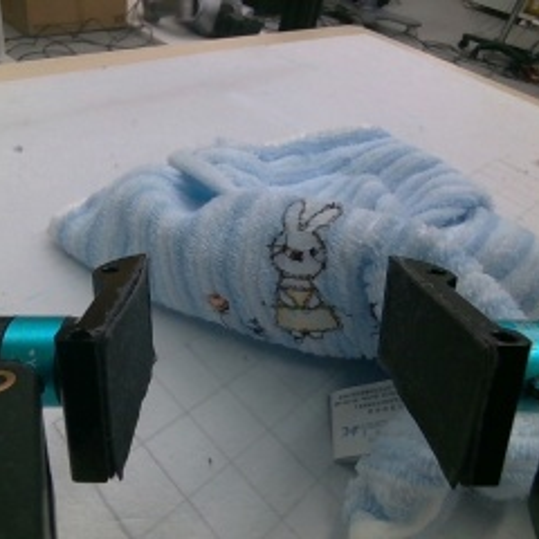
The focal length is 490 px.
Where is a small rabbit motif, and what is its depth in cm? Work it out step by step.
Pixel: (308, 320)
Edges: (305, 205), (305, 335)
Size in the image = 335 - 205 = 130 px
Physical size ≈ 4.9 cm
Distance = focal length * physical size / size in the image = 490 * 4.9 / 130 = 18.5 cm
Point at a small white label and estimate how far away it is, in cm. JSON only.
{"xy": [364, 405], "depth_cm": 18.4}
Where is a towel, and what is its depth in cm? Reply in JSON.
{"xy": [268, 225], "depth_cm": 17.8}
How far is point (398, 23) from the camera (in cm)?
328.9
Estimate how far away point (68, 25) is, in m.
2.23
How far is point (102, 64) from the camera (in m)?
0.41
